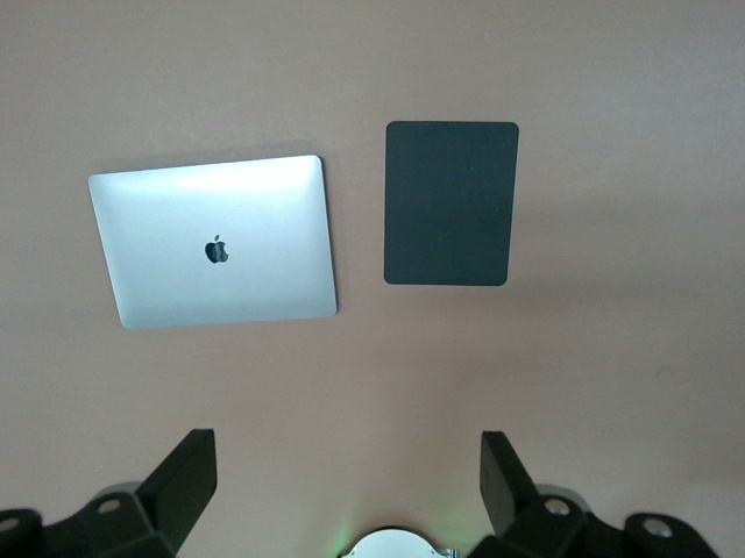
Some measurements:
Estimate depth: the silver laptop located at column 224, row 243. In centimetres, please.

59.5

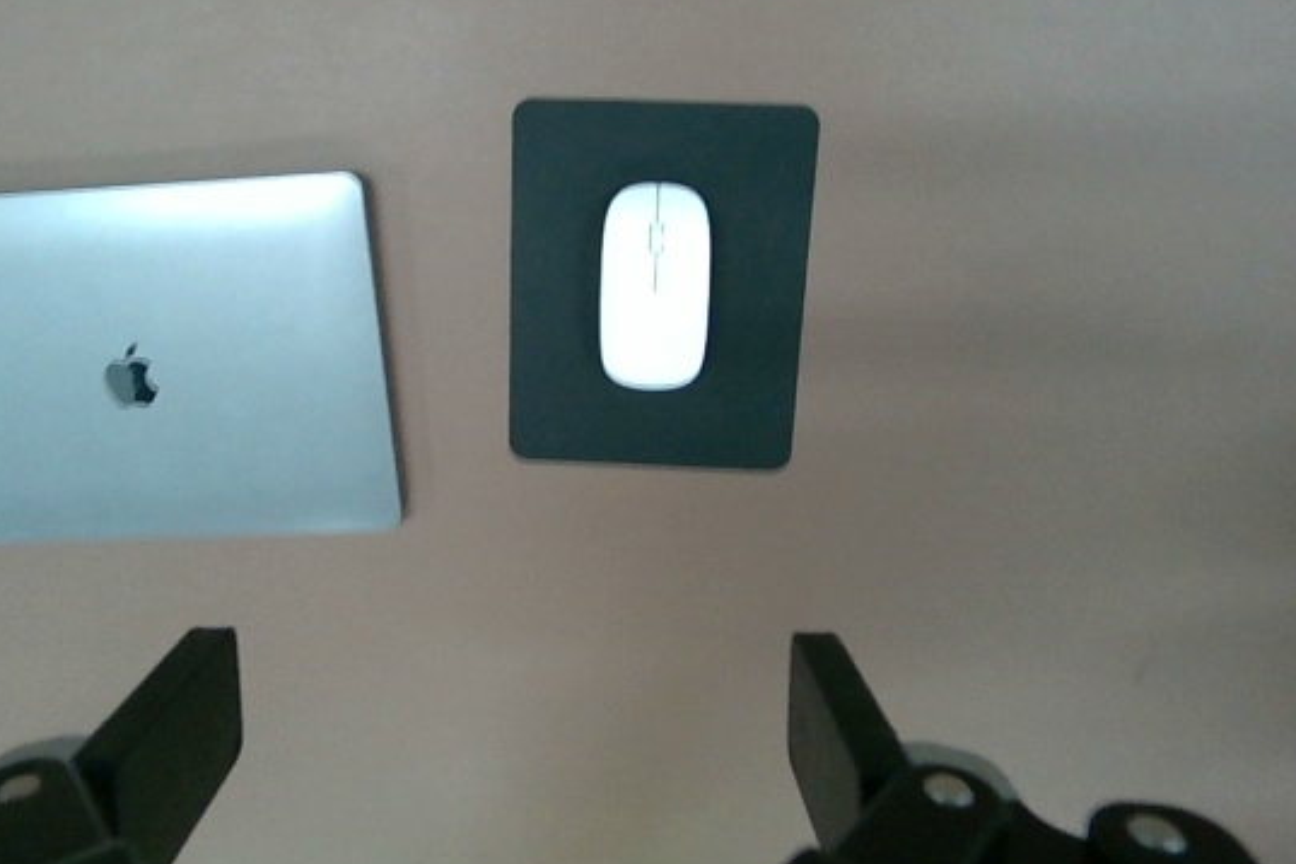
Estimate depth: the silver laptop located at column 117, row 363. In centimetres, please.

54.4

